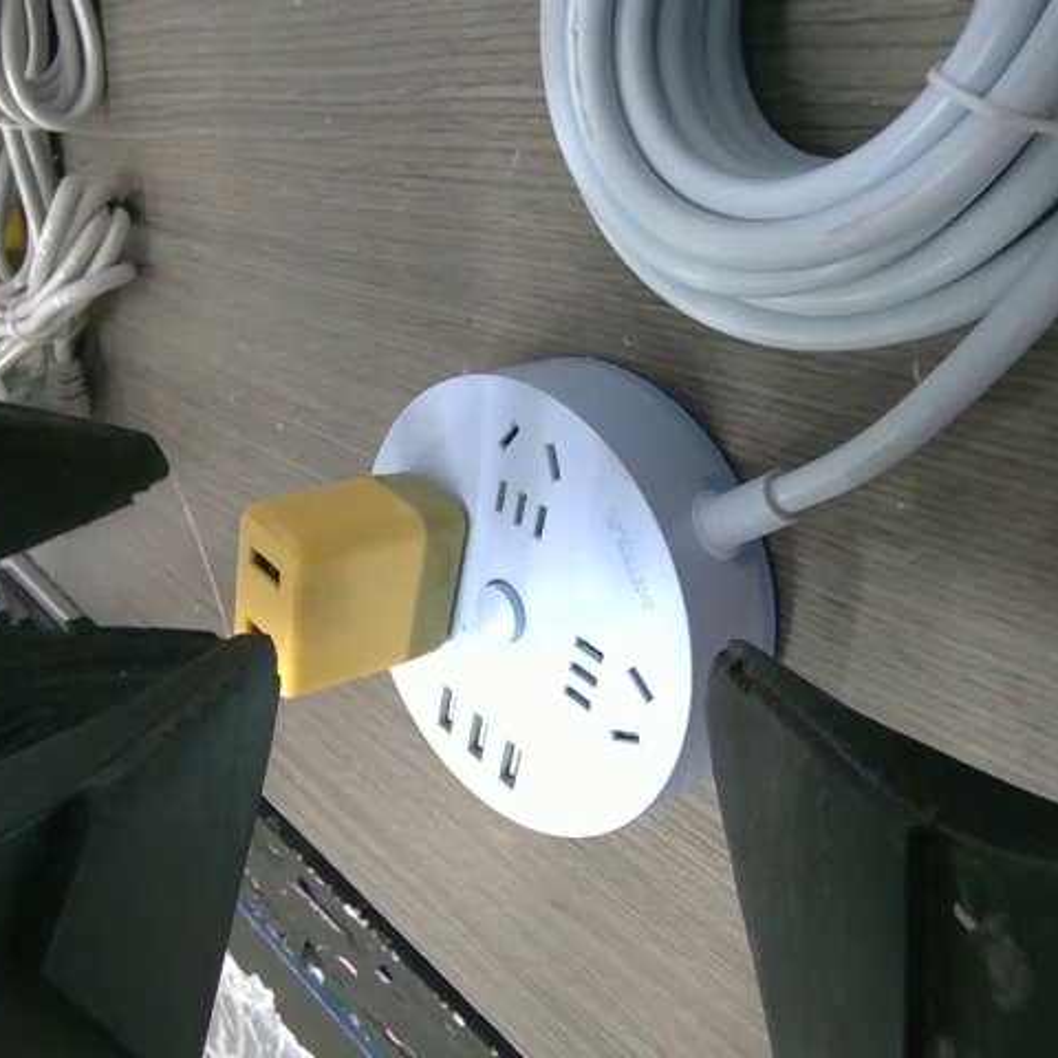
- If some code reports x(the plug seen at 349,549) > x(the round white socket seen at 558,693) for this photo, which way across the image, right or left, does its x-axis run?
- Left
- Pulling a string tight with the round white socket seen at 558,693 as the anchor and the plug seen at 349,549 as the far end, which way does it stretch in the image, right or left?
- Left
